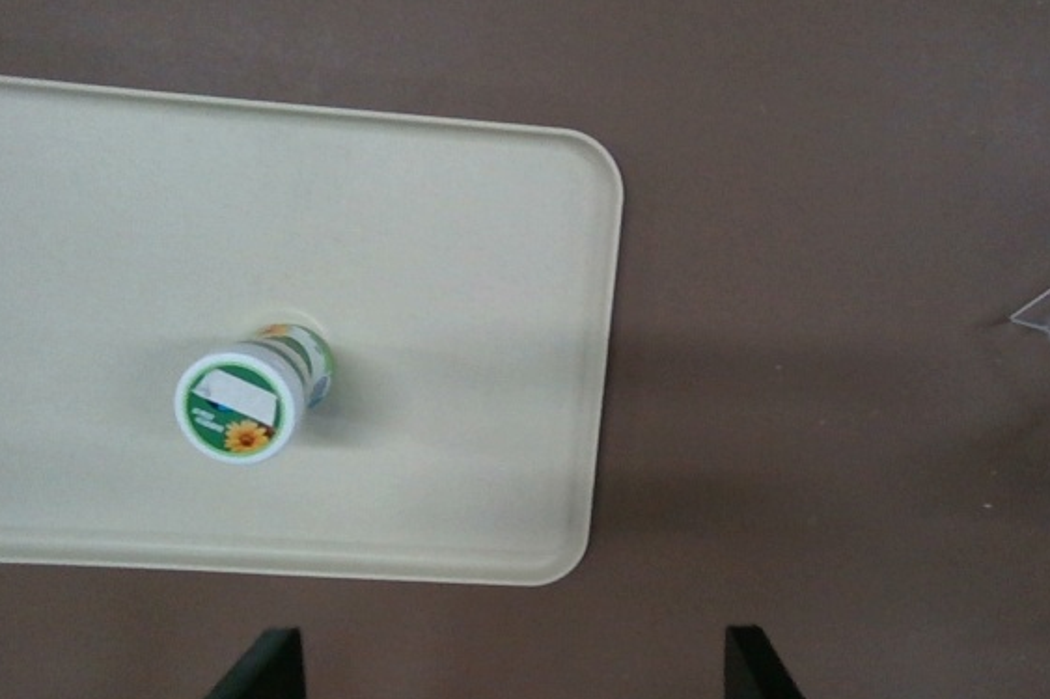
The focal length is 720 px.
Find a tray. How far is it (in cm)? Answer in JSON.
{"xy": [140, 226], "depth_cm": 38.4}
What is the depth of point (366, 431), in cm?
42.3
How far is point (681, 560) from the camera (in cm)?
46.1
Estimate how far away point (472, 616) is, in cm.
46.1
